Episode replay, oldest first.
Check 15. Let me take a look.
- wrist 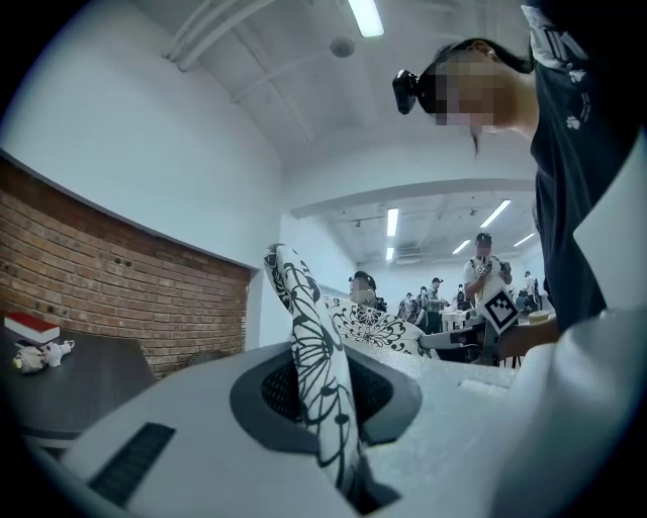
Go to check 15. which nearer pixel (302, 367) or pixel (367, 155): pixel (302, 367)
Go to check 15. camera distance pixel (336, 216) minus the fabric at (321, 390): 3.58 m
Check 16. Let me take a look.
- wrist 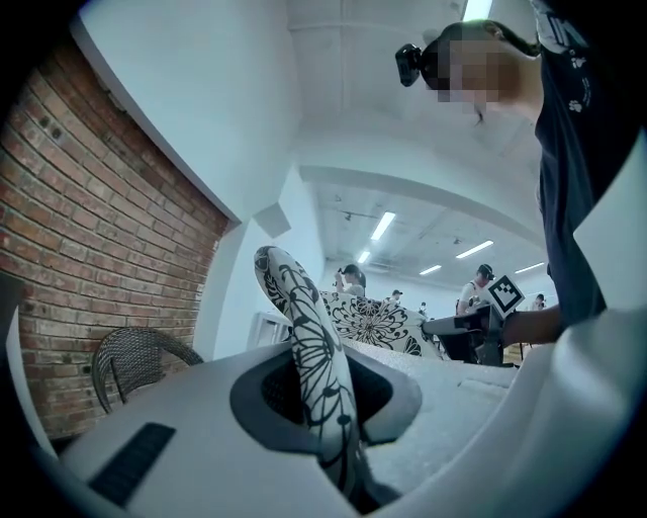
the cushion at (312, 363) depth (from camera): 0.07 m
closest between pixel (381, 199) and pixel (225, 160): pixel (225, 160)
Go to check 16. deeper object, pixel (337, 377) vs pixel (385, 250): pixel (385, 250)
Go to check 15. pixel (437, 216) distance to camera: 3.21 m
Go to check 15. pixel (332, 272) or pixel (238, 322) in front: pixel (238, 322)
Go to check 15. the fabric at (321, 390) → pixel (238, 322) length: 1.63 m
